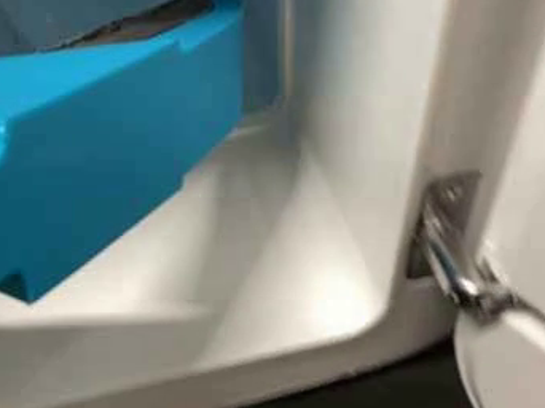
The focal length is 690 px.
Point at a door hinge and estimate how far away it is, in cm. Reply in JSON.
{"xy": [439, 257], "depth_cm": 14.4}
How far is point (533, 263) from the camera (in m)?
0.127
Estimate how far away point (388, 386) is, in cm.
18.5
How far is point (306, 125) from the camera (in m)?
0.200
